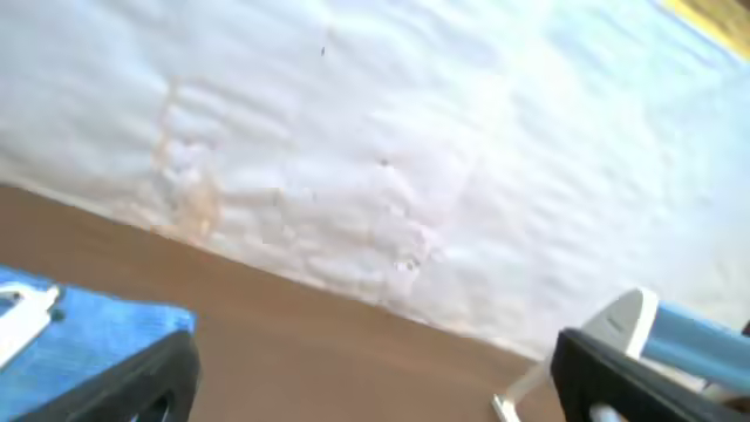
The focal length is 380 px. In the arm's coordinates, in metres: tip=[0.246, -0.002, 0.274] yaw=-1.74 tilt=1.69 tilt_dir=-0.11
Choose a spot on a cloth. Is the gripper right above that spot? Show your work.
Cloth: at (95, 334)
Going straight down, the gripper lands: below the image
Error right in the image ≈ -0.179 m
Error up in the image ≈ 0.222 m
Image right, in the arm's axes = (cos(yaw), sin(yaw)) = (cos(-1.74), sin(-1.74)) = (-0.168, -0.986)
Image up, in the arm's axes = (-sin(yaw), cos(yaw)) = (0.986, -0.168)
Move = error right × image right + error up × image up = -0.179 × (-0.168, -0.986) + 0.222 × (0.986, -0.168) = (0.249, 0.139) m
Target = tip + move = (0.246, -0.002) + (0.249, 0.139) = (0.495, 0.137) m
Length of the move = √(0.249² + 0.139²) = 0.285 m
Lined up (within 0.02 m)? 0.285 ≥ 0.02, so no
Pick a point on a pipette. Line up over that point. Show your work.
Pipette: at (24, 315)
Going straight down, the gripper lands: below the image
Error right in the image ≈ -0.238 m
Error up in the image ≈ 0.206 m
Image right, in the arm's axes = (cos(yaw), sin(yaw)) = (cos(-1.74), sin(-1.74)) = (-0.168, -0.986)
Image up, in the arm's axes = (-sin(yaw), cos(yaw)) = (0.986, -0.168)
Move = error right × image right + error up × image up = -0.238 × (-0.168, -0.986) + 0.206 × (0.986, -0.168) = (0.243, 0.200) m
Target = tip + move = (0.246, -0.002) + (0.243, 0.200) = (0.489, 0.198) m
Length of the move = √(0.243² + 0.200²) = 0.315 m
Lined up before the move (within 0.02 m)? 0.315 ≥ 0.02, so no
